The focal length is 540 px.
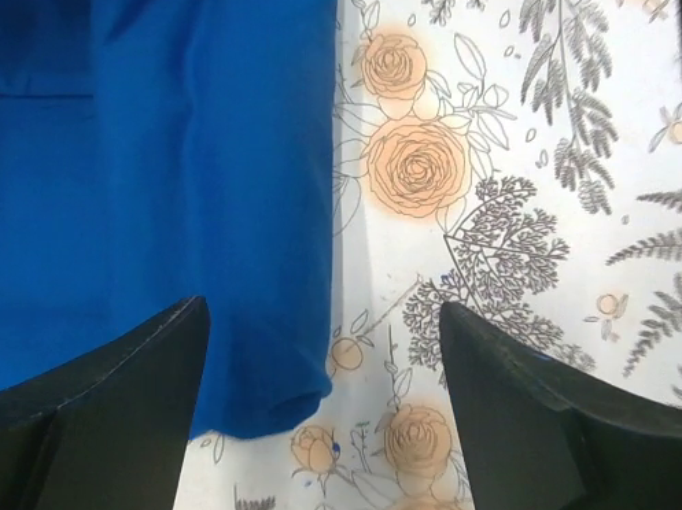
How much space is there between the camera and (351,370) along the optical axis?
0.686 ft

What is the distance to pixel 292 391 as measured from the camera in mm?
185

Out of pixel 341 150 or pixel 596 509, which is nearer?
pixel 596 509

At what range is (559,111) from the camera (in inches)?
8.34

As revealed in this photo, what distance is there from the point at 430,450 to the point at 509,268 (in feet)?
0.25

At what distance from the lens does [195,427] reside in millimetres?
185

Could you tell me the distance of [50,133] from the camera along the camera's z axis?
20.7 centimetres

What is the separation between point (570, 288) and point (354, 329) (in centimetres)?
8.5

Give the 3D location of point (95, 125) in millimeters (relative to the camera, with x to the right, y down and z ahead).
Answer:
(-96, -51, 206)

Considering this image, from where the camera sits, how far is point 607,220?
21.0 centimetres

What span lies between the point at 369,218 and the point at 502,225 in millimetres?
52

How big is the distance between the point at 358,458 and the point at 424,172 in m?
0.11

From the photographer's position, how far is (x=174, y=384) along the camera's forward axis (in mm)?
120

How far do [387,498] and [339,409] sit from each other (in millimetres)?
39

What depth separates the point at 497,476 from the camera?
102mm

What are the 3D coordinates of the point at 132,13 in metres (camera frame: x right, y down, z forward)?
(-0.076, -0.088, 0.190)

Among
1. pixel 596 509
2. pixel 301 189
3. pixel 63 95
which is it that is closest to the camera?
pixel 596 509

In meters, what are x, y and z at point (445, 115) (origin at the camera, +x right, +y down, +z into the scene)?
(0.041, -0.055, 0.212)

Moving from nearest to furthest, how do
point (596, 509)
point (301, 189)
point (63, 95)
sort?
point (596, 509), point (301, 189), point (63, 95)

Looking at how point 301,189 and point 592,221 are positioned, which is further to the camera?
point 592,221

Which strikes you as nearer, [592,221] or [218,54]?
[218,54]

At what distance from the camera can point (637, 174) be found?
0.691 feet

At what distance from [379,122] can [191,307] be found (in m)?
0.11
